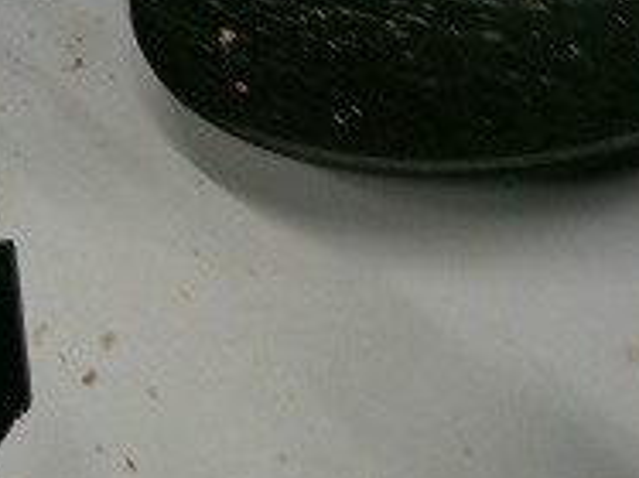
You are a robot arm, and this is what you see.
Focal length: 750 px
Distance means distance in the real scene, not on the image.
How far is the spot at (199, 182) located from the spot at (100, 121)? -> 4.6cm
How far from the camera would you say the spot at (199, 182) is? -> 19.6cm
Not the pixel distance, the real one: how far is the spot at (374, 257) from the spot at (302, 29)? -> 7.3cm
